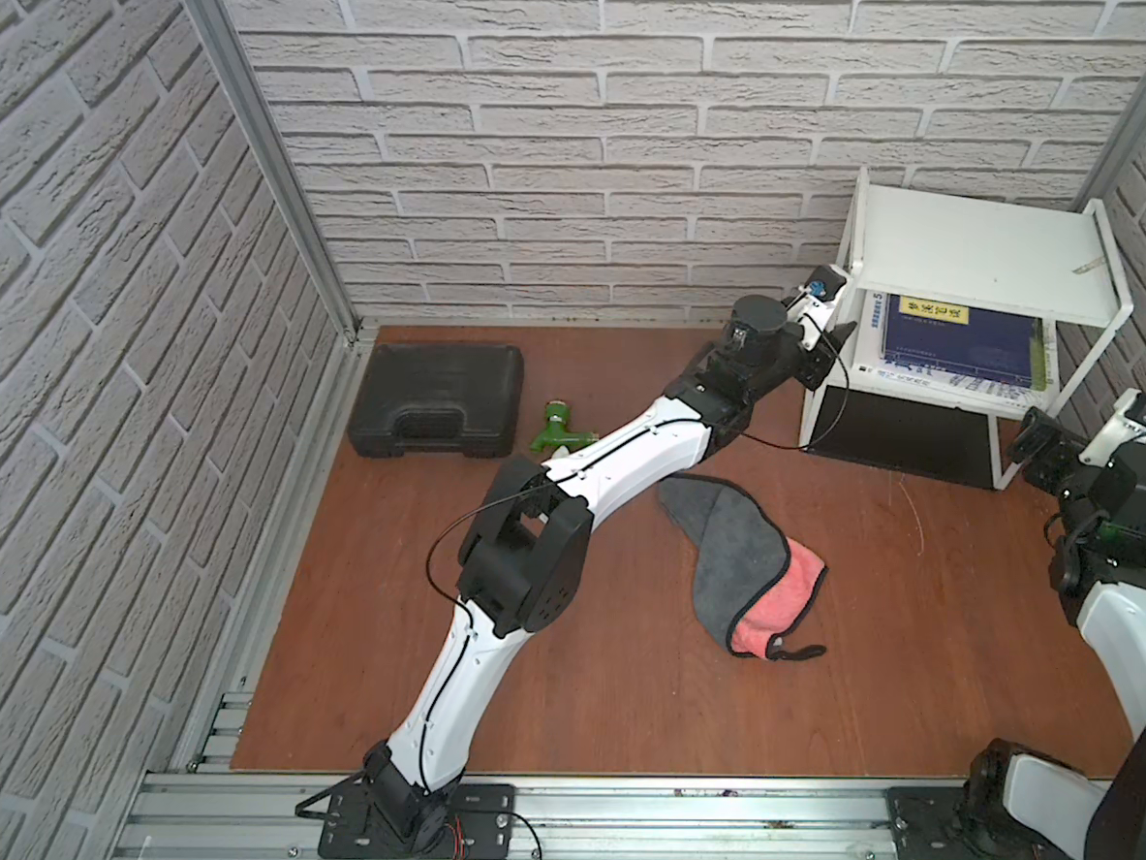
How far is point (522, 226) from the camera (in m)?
1.111
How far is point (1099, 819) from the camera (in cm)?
46.6
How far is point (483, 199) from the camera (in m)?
1.072
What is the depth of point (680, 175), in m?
1.039
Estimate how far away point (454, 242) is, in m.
1.131
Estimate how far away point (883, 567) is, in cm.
95.0
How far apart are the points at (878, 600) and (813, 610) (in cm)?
8.9
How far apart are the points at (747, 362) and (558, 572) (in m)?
0.300
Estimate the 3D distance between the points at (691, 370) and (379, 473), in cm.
53.8
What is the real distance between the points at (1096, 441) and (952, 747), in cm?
38.8
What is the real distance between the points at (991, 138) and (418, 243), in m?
0.876
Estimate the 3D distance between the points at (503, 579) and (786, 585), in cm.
47.1
